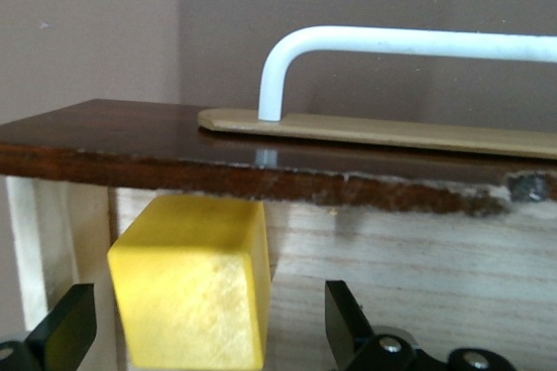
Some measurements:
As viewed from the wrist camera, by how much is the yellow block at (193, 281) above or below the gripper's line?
Looks like 2.0 cm up.

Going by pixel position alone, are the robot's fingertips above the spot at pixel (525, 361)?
Yes.

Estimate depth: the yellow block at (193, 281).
Roughly 12.6 cm from the viewpoint.

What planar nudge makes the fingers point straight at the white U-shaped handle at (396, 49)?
Move 5.8 cm right and 9.4 cm up to align with the white U-shaped handle at (396, 49).

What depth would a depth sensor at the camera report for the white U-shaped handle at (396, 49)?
11.7 cm from the camera.

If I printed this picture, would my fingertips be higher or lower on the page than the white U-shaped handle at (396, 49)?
In the picture, the fingertips appear lower than the white U-shaped handle at (396, 49).

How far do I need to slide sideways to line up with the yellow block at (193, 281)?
It comes to 0.4 cm left.

